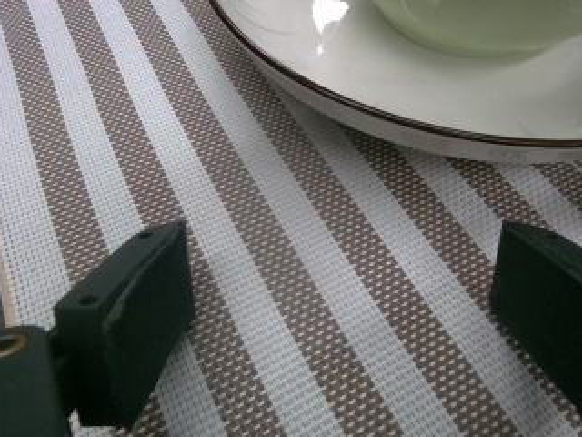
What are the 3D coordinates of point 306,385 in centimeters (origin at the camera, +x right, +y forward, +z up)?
(0.4, 9.3, -4.0)

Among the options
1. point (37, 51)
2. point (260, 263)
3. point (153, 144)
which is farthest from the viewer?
point (37, 51)

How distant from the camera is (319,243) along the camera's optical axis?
0.365ft

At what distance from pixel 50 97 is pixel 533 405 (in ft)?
0.57

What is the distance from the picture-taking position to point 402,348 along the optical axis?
9.7cm

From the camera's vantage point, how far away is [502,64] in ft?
0.47

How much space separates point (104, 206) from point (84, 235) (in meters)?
0.01

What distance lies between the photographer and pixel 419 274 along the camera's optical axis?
106 millimetres

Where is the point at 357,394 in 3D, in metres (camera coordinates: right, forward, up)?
(0.016, 0.092, -0.041)

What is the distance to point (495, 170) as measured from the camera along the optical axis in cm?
12.1

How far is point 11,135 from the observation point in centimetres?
13.3

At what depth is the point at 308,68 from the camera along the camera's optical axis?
0.14m

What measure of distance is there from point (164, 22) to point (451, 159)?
0.408 ft

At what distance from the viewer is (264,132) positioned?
13.1cm

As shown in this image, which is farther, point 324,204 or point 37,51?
point 37,51

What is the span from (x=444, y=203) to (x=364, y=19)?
8.9 cm

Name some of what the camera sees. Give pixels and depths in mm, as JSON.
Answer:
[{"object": "striped mat", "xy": [282, 226], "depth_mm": 114}, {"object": "white plate", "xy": [464, 110], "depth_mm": 134}]

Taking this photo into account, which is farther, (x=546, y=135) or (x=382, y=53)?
(x=382, y=53)
